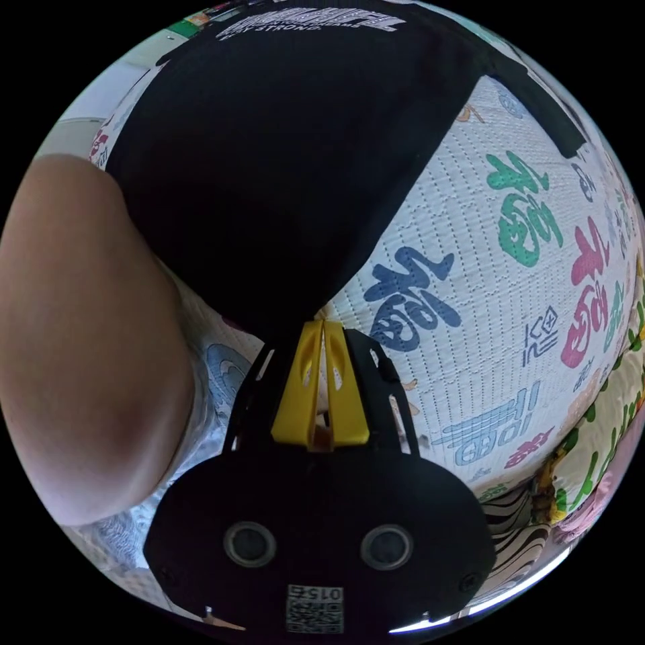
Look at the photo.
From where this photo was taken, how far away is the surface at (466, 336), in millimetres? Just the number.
152
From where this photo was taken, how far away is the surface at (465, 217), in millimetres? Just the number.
115
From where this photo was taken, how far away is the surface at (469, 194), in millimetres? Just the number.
106
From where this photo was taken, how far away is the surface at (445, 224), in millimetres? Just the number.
123
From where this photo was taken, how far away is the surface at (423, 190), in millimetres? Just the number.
115
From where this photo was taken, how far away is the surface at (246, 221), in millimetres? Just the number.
154
